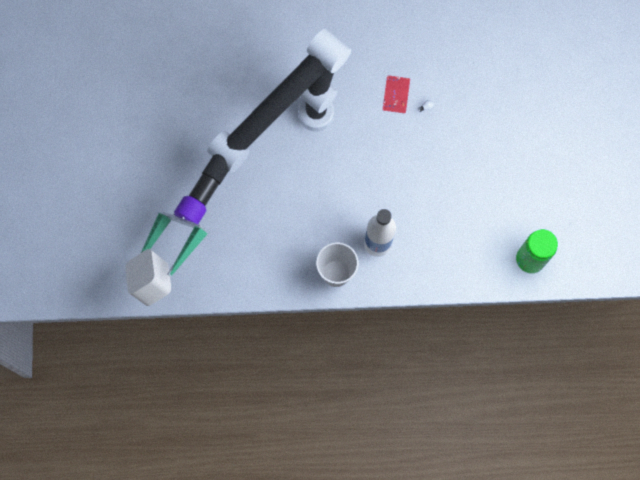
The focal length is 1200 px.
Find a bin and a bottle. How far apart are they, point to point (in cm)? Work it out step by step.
Bin: pixel (148, 277), depth ≈ 244.7 cm
Bottle: pixel (380, 233), depth ≈ 246.2 cm
Offset in the image plane ≈ 48.4 cm
Depth offset = 246.2 - 244.7 = 1.5 cm
Straight-line distance = sqrt(offset in the image plane^2 + depth offset^2) = sqrt(48.4^2 + 1.5^2) = 48.4 cm
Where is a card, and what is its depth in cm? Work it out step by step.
Location: (396, 94)
Opposite edges: (394, 111), (398, 77)
Span in pixels = sqrt((398 - 394)^2 + (111 - 77)^2) = 34 px
Real span ≈ 8.0 cm
Depth = focal length * real span / span in pixels = 1200 * 8.0 / 34 = 282.4 cm
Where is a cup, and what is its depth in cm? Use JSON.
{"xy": [337, 264], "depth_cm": 261.2}
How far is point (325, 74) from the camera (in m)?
2.449
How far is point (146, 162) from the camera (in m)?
2.668
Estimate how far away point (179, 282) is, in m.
2.603
